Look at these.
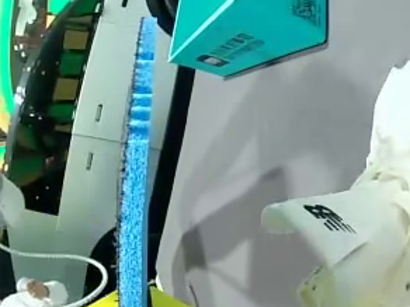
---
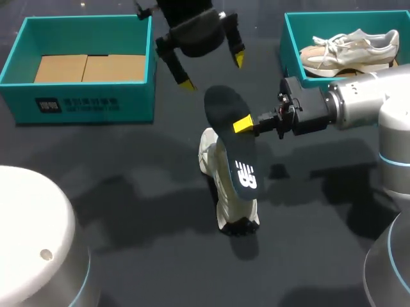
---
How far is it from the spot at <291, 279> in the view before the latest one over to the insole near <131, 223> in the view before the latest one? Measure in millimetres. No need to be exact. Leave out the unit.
321

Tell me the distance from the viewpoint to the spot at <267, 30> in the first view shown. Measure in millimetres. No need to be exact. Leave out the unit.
374

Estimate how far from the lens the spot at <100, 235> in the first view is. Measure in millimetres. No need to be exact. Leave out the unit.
2534

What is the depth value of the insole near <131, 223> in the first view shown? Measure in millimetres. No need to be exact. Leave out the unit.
81

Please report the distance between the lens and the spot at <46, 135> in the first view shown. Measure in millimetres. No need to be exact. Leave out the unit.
2353

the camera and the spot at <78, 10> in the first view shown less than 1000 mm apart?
No

